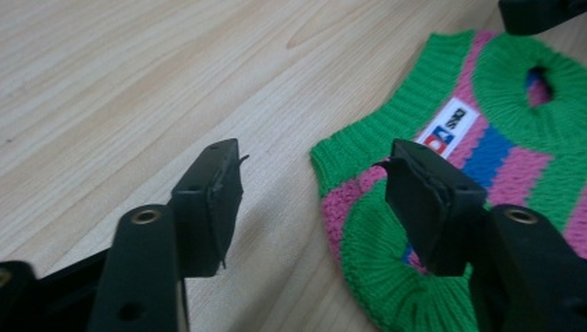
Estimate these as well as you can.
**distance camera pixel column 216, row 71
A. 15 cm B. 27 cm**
A

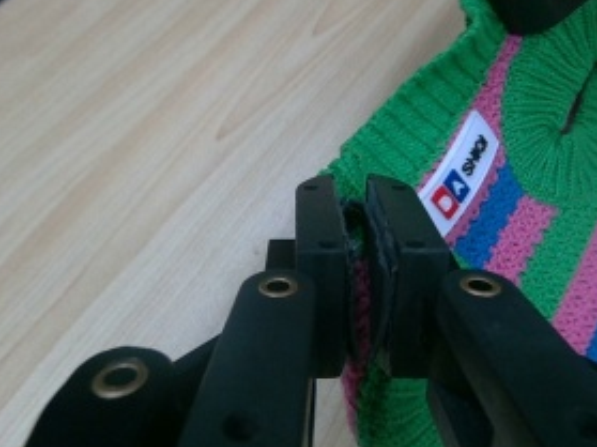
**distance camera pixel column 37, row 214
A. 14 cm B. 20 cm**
B

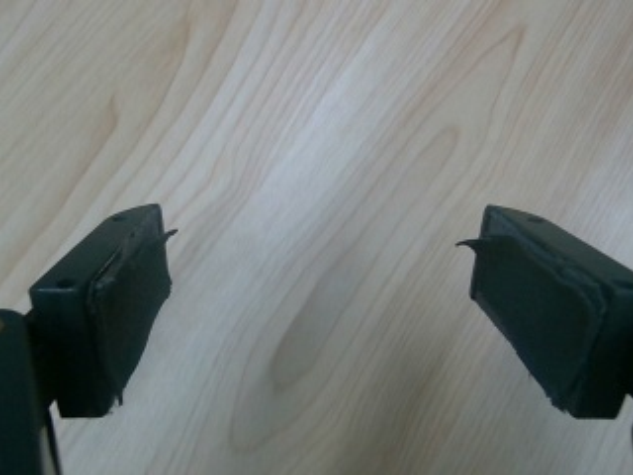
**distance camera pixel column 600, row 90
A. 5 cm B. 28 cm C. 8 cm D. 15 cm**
D

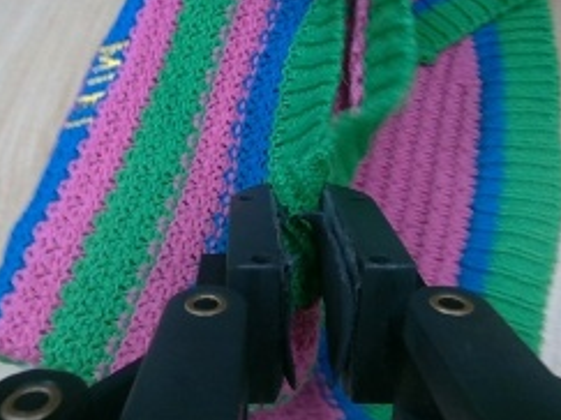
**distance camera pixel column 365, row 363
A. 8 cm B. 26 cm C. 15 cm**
A

